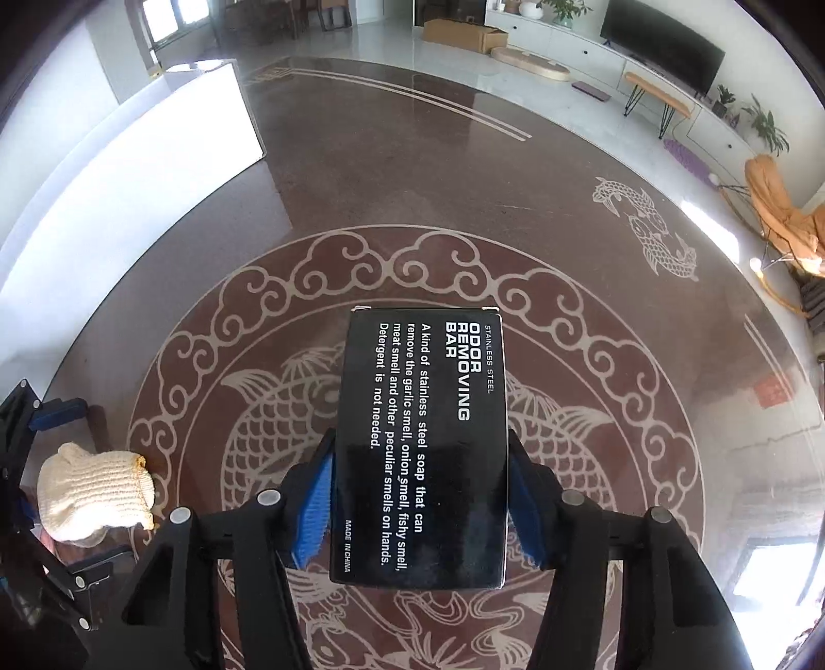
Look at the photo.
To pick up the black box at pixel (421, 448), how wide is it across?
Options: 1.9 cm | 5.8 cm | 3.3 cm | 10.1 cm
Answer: 5.8 cm
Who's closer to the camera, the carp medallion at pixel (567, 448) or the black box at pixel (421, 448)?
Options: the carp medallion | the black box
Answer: the black box
